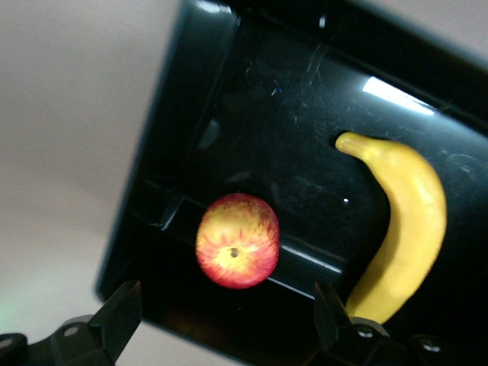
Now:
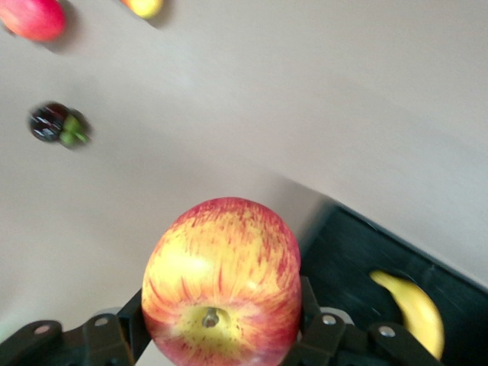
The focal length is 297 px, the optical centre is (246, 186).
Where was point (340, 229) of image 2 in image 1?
[278, 67]
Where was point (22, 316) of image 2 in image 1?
out of view
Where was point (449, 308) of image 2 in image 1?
[460, 182]
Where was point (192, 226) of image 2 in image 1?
moved
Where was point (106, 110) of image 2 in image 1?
out of view
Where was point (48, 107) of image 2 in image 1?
out of view
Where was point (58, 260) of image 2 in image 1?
out of view
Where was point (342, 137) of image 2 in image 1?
out of view
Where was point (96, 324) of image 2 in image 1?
on the gripper
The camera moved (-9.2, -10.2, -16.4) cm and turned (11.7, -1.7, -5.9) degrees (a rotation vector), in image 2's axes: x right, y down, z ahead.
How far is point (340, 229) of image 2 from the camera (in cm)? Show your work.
In image 1: (278, 67)
Lens distortion: small
Without the rotation = (278, 67) rotated by (-11.7, 1.7, 5.9) degrees = (293, 137)
Parallax in y = 137 − 229 = -92 px
Pixels from centre = 137 − 186 = -49 px
Depth = (focal length × move down − pixels from centre × move ahead) ÷ parallax = (297 × (-10.2) − (-49) × (-16.4)) ÷ (-92) = (-3029.4 − 803.6) ÷ (-92) = -3833 ÷ (-92) = 41.7 cm
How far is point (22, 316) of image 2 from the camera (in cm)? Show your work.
In image 1: out of view, so can't triangulate
Estimated depth ≈ 53.8 cm
